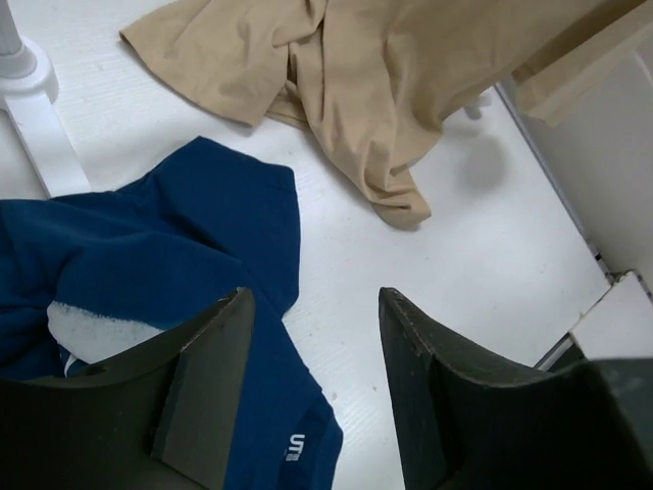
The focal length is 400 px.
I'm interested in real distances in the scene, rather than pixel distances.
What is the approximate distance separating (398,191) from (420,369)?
363 millimetres

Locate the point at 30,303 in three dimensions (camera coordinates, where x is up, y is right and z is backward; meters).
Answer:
(-0.033, -0.186, -0.246)

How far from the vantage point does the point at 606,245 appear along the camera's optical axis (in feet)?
2.036

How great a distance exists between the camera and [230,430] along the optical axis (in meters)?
0.119

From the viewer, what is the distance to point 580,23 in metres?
0.373

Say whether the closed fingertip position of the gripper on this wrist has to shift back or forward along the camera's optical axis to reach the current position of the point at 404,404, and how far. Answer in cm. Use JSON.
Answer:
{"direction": "back", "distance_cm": 4.4}

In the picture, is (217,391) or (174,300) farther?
(174,300)

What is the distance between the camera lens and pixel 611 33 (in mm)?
353

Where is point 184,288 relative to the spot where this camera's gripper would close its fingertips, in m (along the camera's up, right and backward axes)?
(-0.012, -0.104, -0.153)

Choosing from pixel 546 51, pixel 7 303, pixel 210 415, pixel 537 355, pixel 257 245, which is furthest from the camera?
pixel 537 355

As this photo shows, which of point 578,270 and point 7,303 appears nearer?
point 7,303

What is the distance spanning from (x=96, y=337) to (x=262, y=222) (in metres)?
0.167

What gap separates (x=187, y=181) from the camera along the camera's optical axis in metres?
0.335

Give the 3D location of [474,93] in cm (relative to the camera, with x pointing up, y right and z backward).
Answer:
(18.4, 17.0, -46.4)

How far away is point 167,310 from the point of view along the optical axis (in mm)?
288

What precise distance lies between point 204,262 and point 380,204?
20.7 cm

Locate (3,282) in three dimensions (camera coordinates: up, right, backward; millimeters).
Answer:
(-20, -203, -246)

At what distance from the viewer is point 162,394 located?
73 millimetres

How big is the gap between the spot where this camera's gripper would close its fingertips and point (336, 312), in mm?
248

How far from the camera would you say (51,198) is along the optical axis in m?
0.298

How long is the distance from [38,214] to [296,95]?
0.267 meters

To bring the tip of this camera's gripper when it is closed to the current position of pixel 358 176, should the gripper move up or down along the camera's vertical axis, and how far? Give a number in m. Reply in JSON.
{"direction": "up", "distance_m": 0.094}

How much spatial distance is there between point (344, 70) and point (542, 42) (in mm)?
204

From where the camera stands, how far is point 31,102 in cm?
31.3

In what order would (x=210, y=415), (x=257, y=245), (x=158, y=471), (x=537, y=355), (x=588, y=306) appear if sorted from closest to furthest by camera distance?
(x=158, y=471)
(x=210, y=415)
(x=257, y=245)
(x=537, y=355)
(x=588, y=306)

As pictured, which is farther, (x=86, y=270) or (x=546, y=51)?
(x=546, y=51)

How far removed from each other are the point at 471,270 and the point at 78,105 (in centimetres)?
44.2
